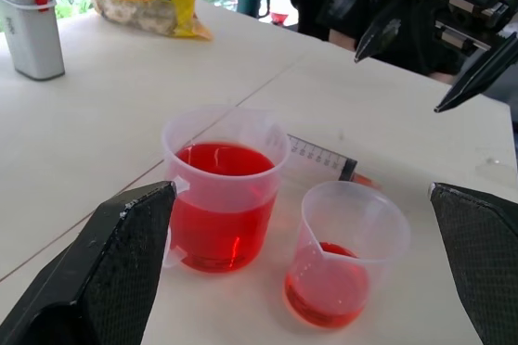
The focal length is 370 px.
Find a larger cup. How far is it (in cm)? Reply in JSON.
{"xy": [221, 214], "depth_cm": 25.2}
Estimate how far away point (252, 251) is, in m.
0.299
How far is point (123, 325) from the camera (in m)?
0.068
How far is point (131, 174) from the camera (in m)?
0.364
